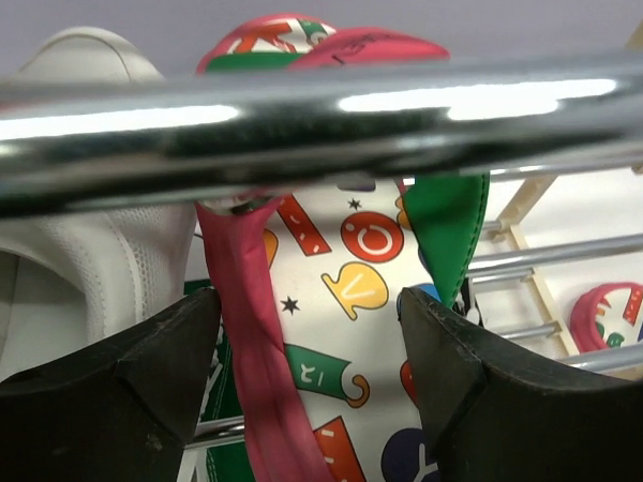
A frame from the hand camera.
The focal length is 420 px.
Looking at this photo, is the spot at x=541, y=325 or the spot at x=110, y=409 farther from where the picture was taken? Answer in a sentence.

I'd go with the spot at x=541, y=325.

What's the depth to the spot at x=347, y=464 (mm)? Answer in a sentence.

I'd estimate 124 mm.

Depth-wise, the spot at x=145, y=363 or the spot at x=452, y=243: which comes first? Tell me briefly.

The spot at x=145, y=363, by the look of it.

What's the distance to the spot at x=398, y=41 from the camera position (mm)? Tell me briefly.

162 mm from the camera.

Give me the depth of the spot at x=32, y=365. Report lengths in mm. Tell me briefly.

Depth: 150 mm.

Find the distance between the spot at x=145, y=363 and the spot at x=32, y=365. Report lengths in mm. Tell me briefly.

Around 95 mm, point to point.

